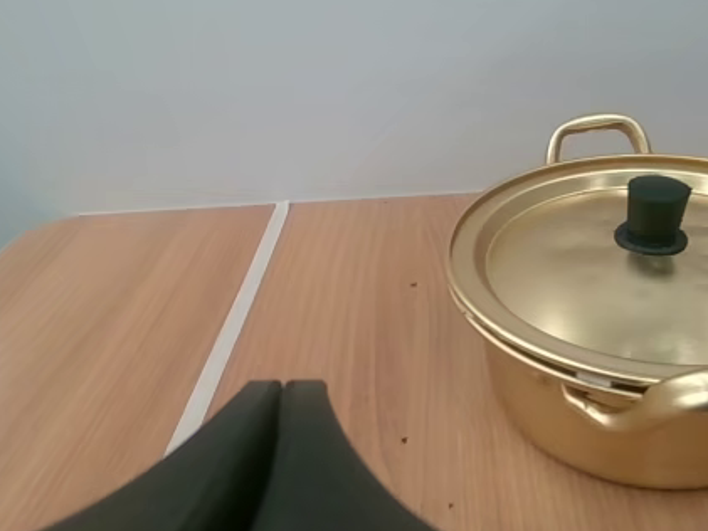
distance from the black knob at column 651, row 214 to the spot at column 206, row 141? In mm, please. Digits only.
346
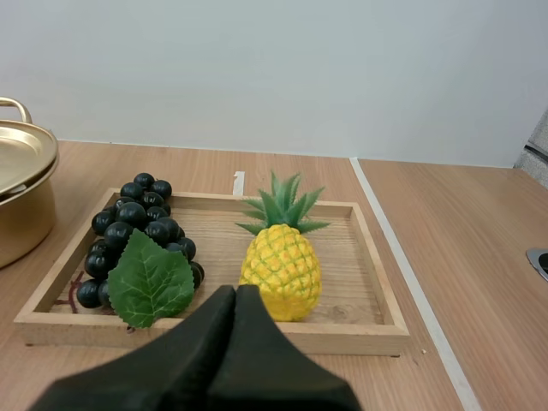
distance from the green leaf at column 151, row 280 to the small yellow pineapple at column 281, row 268? In mm, please. Digits only.
85
